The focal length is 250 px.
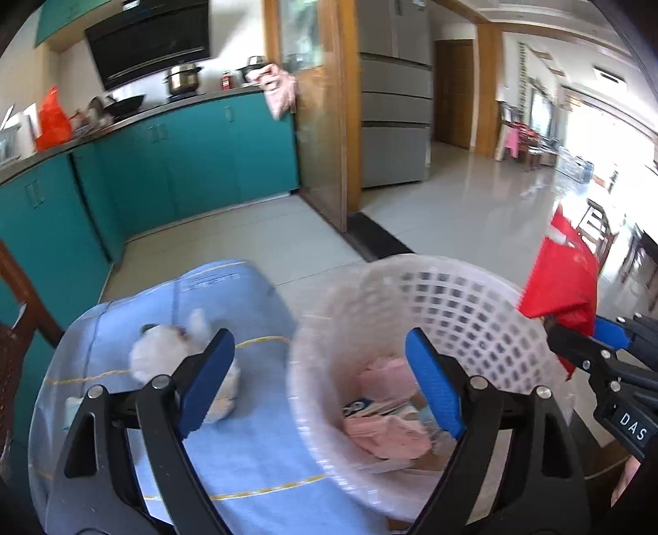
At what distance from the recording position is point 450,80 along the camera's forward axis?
9.926 feet

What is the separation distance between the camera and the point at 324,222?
4.506ft

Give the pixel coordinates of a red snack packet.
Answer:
(564, 284)

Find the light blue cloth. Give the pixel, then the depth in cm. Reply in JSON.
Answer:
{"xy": [247, 453], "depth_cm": 16.6}

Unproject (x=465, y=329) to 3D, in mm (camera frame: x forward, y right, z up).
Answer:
(294, 197, -85)

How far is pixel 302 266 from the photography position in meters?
1.078

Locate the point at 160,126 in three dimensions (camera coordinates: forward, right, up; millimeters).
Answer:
(1066, -895, 784)

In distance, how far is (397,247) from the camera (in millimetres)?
1129

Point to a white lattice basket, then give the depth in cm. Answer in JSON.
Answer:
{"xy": [465, 305], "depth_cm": 28.4}

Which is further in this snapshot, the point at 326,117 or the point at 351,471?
the point at 326,117

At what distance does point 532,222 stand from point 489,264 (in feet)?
3.173

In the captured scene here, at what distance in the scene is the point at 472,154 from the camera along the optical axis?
3.119 m

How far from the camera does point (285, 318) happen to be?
1.000 ft

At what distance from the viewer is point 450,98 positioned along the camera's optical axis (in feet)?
10.582

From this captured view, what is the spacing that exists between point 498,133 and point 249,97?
373.1cm

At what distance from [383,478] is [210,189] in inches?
63.04

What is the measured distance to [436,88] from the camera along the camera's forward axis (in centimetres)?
336.4

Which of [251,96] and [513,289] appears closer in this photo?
[513,289]

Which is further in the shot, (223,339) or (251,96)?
(251,96)

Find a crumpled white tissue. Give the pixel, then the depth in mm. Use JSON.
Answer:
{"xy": [156, 354], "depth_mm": 178}

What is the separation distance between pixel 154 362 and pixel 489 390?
231mm
